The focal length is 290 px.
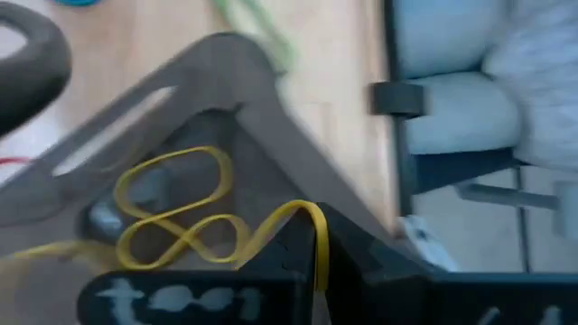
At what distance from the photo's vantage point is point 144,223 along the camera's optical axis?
0.180m

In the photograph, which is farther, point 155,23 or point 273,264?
point 155,23

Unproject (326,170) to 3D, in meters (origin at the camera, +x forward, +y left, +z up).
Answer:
(0.226, -0.027, -0.004)

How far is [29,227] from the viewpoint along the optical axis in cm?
16.0

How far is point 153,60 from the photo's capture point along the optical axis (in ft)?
0.614

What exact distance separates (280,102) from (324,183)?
70 mm

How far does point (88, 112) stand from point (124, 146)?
0.091 feet

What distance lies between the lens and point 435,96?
566mm

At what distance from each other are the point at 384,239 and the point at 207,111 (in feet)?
0.562

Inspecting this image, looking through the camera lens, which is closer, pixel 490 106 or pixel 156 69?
pixel 156 69

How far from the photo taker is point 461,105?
569mm

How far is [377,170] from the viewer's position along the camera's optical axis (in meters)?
0.242

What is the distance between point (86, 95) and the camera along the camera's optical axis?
17.3 centimetres

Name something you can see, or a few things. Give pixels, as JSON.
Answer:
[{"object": "yellow strand", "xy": [322, 242]}]

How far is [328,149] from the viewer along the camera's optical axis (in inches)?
8.95

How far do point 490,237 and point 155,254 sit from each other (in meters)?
1.641

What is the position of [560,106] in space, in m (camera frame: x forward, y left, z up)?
(0.533, -0.497, 0.108)

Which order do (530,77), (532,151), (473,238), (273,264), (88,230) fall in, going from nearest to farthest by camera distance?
1. (273,264)
2. (88,230)
3. (530,77)
4. (532,151)
5. (473,238)
